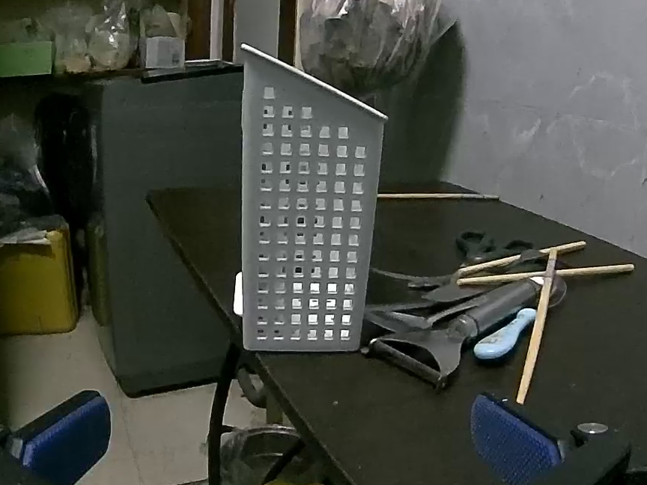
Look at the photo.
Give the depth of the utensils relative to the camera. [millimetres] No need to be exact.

about 367 mm

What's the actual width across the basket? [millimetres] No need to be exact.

about 76 mm

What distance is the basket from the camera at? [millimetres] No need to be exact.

about 314 mm

